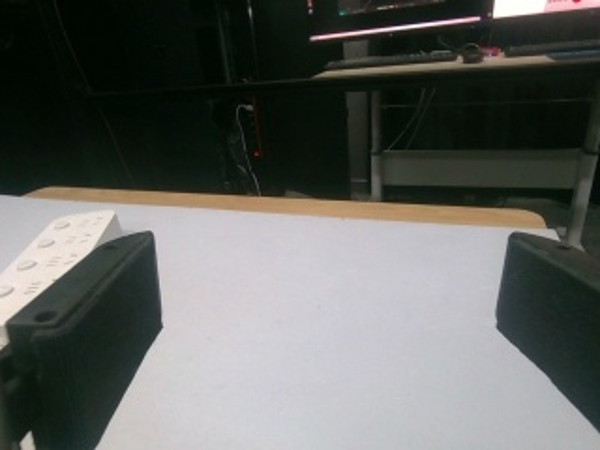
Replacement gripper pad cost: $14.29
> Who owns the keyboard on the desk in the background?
Can't tell from the photo.
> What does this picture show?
A robot gripper's two dark fingers are open over a pale tabletop with a white power strip at the left, and a desk with screens stands in the dim background.
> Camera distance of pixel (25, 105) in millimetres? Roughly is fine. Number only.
1273
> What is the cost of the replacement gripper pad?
$14.29
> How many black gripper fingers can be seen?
There are two black gripper fingers.
